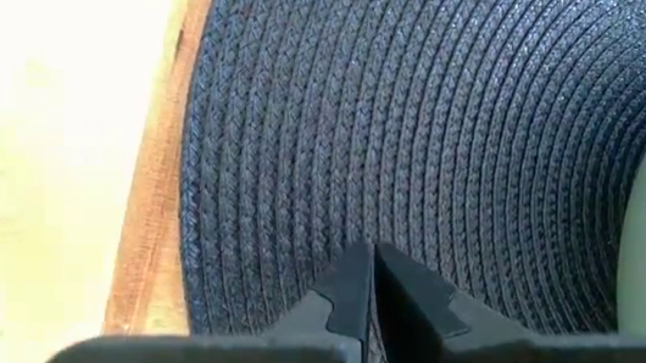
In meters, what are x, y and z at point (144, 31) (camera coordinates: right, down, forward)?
(-0.047, -0.039, 0.106)

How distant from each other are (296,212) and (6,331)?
77mm

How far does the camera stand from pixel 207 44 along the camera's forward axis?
0.108 metres

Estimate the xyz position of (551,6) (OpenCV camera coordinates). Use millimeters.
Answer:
(78, -60, 132)

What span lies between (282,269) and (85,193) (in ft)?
0.178

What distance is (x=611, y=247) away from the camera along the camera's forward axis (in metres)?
0.138

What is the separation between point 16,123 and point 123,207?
0.032 metres

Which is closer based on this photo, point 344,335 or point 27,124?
point 344,335

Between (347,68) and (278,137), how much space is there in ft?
0.095

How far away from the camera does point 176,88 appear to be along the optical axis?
10.8 centimetres

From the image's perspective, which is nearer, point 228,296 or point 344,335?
point 344,335

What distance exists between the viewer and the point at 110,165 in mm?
104

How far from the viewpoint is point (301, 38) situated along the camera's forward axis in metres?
0.113

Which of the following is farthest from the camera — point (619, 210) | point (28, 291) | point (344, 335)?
point (619, 210)

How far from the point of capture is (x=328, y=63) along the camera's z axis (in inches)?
4.54

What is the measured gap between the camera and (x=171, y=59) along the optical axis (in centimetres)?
10.7

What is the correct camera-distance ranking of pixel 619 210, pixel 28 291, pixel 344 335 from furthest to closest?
pixel 619 210, pixel 28 291, pixel 344 335

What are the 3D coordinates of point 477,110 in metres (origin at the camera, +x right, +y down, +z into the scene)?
(0.050, -0.023, 0.126)

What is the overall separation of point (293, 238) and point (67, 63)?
7.3 cm

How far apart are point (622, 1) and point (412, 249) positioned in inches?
4.67

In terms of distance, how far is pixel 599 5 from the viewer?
0.445 feet

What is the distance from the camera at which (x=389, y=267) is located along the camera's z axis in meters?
0.084
